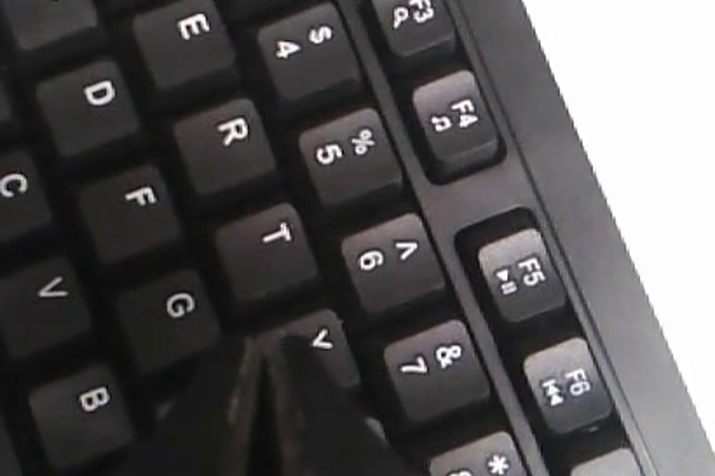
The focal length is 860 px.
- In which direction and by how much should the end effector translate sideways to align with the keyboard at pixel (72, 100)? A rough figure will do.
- left: 3 cm
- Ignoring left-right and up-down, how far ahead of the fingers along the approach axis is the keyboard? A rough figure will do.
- approximately 4 cm
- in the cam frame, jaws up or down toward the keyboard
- up
